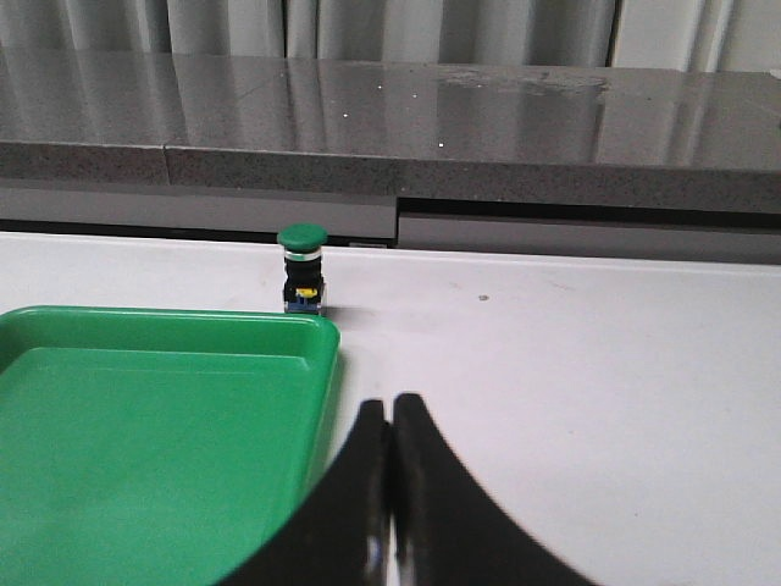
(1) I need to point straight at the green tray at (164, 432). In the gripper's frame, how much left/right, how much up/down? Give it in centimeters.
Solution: 14.1 cm to the left and 14.8 cm down.
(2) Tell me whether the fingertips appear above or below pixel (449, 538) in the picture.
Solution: Above.
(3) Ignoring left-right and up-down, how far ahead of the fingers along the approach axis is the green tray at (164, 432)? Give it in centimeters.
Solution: 21.6 cm.
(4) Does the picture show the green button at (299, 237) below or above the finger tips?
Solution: Above.
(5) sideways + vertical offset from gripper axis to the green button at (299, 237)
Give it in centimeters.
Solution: 7.0 cm to the left and 5.7 cm down.
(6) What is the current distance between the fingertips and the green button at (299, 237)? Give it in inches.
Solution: 13.5 in.
